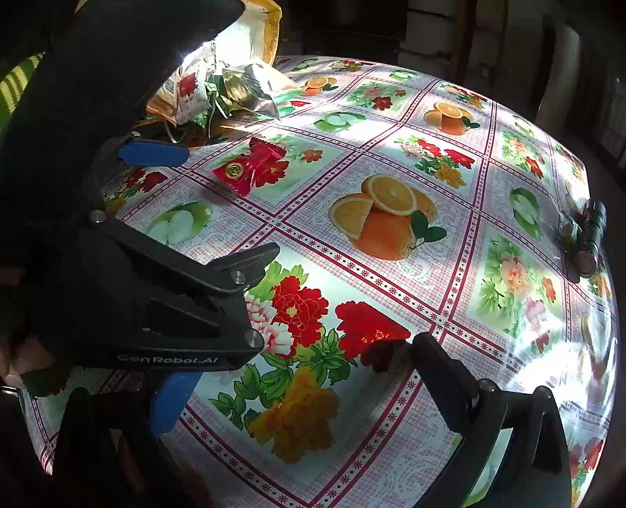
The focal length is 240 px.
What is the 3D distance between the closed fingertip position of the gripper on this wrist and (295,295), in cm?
2.1

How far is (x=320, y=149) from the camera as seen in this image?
0.22 meters

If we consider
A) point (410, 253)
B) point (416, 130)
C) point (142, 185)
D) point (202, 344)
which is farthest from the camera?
point (416, 130)

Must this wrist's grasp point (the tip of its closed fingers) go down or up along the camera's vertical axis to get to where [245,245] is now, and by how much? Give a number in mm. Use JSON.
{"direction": "up", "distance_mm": 49}

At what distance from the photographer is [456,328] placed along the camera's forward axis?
115mm

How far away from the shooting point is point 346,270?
14.0 centimetres

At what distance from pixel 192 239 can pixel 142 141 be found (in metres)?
0.08

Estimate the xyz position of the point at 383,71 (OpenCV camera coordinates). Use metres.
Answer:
(0.145, -0.380, 0.346)

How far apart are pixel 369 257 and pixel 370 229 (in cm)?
2.4

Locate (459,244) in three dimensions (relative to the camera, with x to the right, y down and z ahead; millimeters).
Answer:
(109, -14, 151)

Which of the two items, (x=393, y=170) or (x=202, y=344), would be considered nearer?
(x=202, y=344)

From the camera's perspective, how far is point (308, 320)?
12.2cm

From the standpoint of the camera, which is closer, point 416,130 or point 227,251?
point 227,251

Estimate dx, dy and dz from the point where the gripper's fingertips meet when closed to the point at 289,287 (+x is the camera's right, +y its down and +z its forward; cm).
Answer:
(-1.2, -2.3, 0.4)

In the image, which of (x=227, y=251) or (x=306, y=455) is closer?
(x=306, y=455)

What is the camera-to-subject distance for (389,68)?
1.173 feet

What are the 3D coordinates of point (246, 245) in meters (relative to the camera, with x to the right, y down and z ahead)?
(-0.041, -0.012, 0.152)

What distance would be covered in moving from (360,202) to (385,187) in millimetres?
32

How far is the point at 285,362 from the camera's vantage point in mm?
109

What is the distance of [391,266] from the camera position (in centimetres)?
14.0

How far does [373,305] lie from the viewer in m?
0.13

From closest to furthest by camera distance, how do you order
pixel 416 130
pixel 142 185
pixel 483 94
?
1. pixel 142 185
2. pixel 416 130
3. pixel 483 94

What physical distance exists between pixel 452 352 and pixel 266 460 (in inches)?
4.26

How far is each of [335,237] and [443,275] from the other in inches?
2.96

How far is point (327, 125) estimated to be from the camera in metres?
0.25

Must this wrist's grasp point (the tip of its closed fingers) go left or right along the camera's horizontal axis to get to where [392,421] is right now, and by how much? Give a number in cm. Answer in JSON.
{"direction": "right", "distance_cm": 3.7}

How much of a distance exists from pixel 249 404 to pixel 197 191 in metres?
0.17
